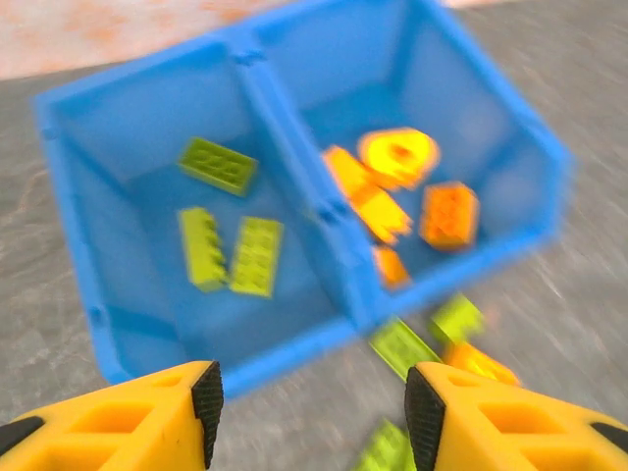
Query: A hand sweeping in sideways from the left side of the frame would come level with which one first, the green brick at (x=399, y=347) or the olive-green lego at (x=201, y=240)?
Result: the olive-green lego
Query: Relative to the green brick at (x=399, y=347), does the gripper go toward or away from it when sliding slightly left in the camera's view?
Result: away from
